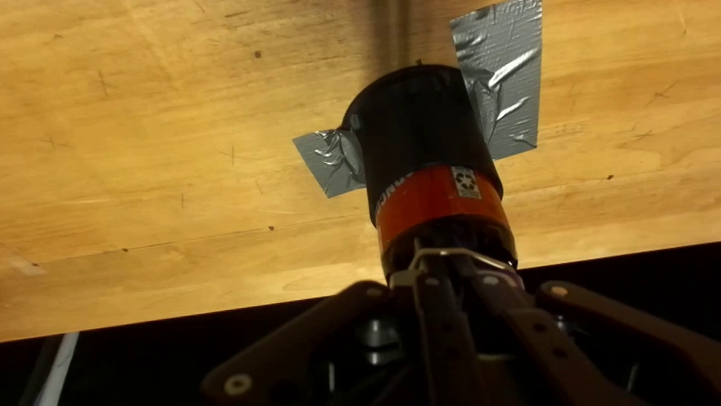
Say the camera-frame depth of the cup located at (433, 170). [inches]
It's roughly 8.3 in from the lens.

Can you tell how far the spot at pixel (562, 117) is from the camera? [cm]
It's about 29.0 cm away.

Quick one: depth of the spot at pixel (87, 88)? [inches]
It's about 9.4 in away.

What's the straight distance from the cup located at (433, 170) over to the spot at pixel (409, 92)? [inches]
~2.3 in

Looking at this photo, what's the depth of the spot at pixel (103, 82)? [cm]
It's about 23.6 cm away.

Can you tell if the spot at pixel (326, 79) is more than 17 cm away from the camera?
Yes

